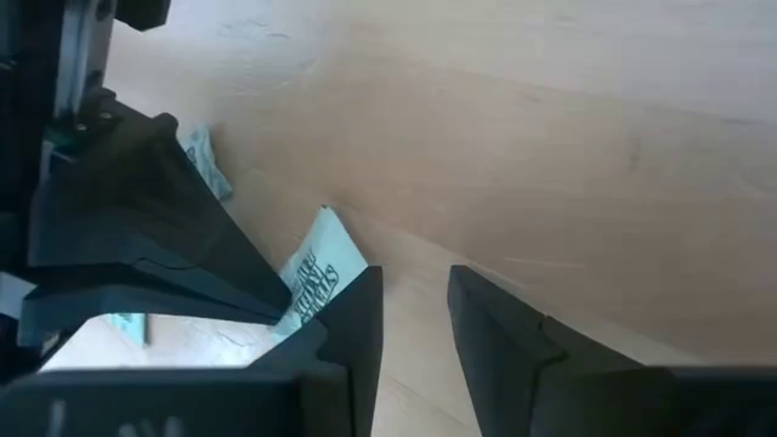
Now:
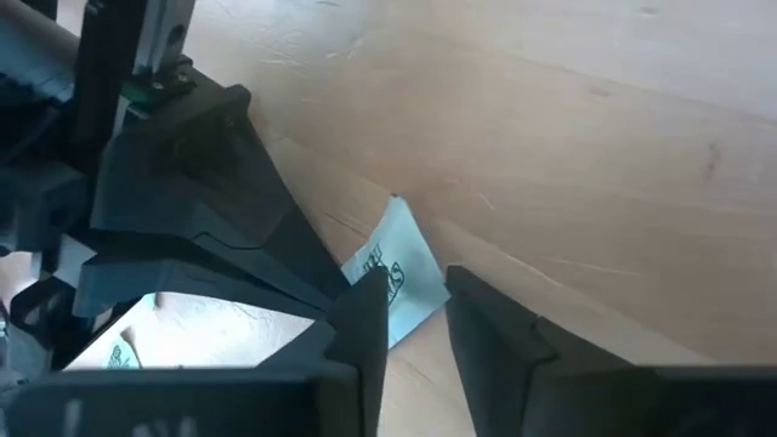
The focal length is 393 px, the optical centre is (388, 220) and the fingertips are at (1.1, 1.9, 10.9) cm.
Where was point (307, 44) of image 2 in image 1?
[263, 75]
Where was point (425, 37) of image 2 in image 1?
[370, 59]
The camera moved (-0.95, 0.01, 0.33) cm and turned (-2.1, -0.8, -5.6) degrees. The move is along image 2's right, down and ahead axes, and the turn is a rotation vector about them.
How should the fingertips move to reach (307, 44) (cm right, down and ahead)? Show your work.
Same point in image 1: (263, 75)
Lens distortion: small
With the camera's turn undone = (263, 75) rotated by (2.1, 0.8, 5.6) degrees = (283, 48)
Shift in x = 283 - 307 = -24 px
Pixels from centre = 283 - 388 = -105 px
Depth = (focal length * move right - pixels from centre * move ahead) / shift = (393 * (-0.95) - (-105) * 0.33) / (-24) = (-373.35 - (-34.65)) / (-24) = -338.7 / (-24) = 14.1 cm
Right of the camera = (x - centre x) * depth / focal length = (307 - 388) * 14.1 / 393 = -2.9 cm
Down from the camera = (y - centre y) * depth / focal length = (44 - 220) * 14.1 / 393 = -6.3 cm
Offset = (right, down, depth) - fingertips = (-2.9, -6.3, 14.1) - (1.1, 1.9, 10.9) = (-4.0, -8.2, 3.2) cm
Between the fingers? no
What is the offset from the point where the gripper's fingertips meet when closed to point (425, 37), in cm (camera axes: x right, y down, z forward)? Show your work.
Same point in image 1: (370, 59)
Lens distortion: small
With the camera's turn undone = (370, 59) rotated by (2.1, 0.8, 5.6) degrees = (392, 41)
Shift in x = 392 - 425 = -33 px
Pixels from centre = 392 - 388 = 4 px
Depth = (focal length * move right - pixels from centre * move ahead) / shift = (393 * (-0.95) - 4 * 0.33) / (-33) = (-373.35 - 1.32) / (-33) = -374.67 / (-33) = 11.4 cm
Right of the camera = (x - centre x) * depth / focal length = (425 - 388) * 11.4 / 393 = 1.1 cm
Down from the camera = (y - centre y) * depth / focal length = (37 - 220) * 11.4 / 393 = -5.3 cm
Offset = (right, down, depth) - fingertips = (1.1, -5.3, 11.4) - (1.1, 1.9, 10.9) = (0.0, -7.2, 0.5) cm
Between the fingers? no
